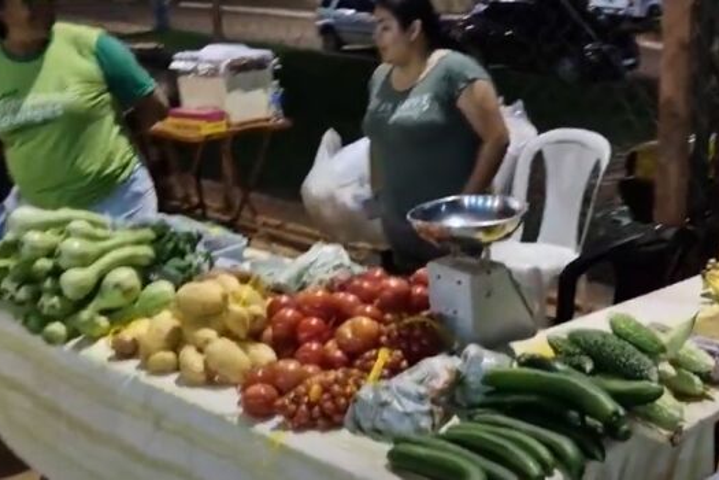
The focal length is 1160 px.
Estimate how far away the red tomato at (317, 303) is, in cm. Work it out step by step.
Endpoints: (296, 302), (331, 302)
Real span ≈ 8.1 cm
Apparent span = 331 − 296 = 35 px
Depth = focal length × real span / apparent span = 1160 × 8.1 / 35 = 268.5 cm
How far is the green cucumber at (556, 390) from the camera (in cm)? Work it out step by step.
Endpoints: (486, 373), (625, 412)
Real span ≈ 28.0 cm
Apparent span = √((625 − 486)² + (412 − 373)²) = 144 px
Depth = focal length × real span / apparent span = 1160 × 28.0 / 144 = 225.6 cm
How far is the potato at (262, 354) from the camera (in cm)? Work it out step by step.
Endpoints: (249, 358), (273, 349)
Real span ≈ 5.8 cm
Apparent span = √((273 − 249)² + (358 − 349)²) = 26 px
Depth = focal length × real span / apparent span = 1160 × 5.8 / 26 = 258.8 cm
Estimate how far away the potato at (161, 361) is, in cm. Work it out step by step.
Endpoints: (143, 362), (178, 362)
Real span ≈ 7.9 cm
Apparent span = 178 − 143 = 35 px
Depth = focal length × real span / apparent span = 1160 × 7.9 / 35 = 261.8 cm
